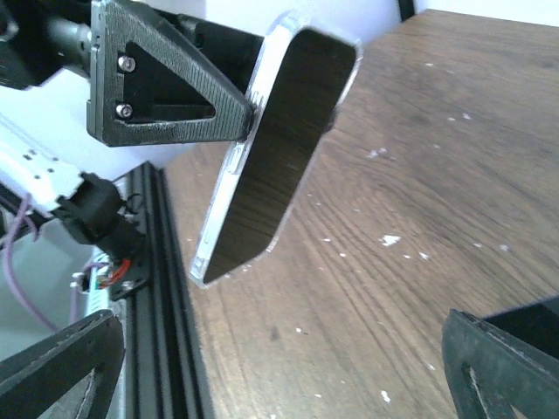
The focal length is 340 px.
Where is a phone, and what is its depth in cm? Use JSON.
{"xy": [306, 70], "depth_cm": 14.0}
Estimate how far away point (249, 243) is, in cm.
18.9
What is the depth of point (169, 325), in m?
0.446
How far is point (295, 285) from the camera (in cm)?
40.5
